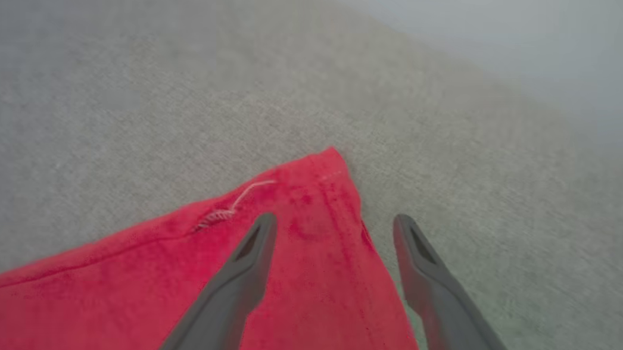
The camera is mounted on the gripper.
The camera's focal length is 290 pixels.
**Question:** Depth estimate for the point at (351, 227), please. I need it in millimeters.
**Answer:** approx. 150 mm

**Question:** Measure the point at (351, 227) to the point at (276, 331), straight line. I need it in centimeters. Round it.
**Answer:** approx. 6 cm

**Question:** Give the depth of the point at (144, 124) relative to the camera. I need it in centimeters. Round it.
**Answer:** approx. 18 cm

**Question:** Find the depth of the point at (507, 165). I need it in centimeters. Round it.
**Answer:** approx. 17 cm

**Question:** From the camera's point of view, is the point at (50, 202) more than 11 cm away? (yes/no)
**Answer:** yes

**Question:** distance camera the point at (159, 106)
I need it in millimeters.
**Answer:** approx. 180 mm

